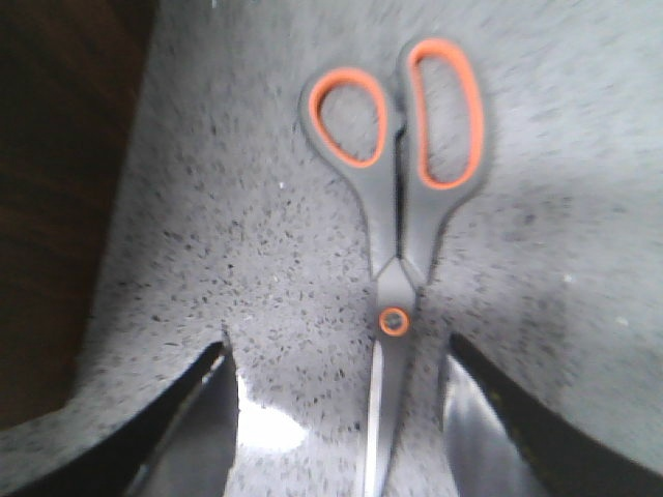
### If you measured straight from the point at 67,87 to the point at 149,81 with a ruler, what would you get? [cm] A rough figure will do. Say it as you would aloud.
Six centimetres

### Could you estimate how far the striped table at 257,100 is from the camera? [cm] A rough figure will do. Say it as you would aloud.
Not visible

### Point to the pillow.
Not found

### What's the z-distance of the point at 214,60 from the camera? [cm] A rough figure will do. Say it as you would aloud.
Twenty-three centimetres

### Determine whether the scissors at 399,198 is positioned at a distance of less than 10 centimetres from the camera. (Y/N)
N

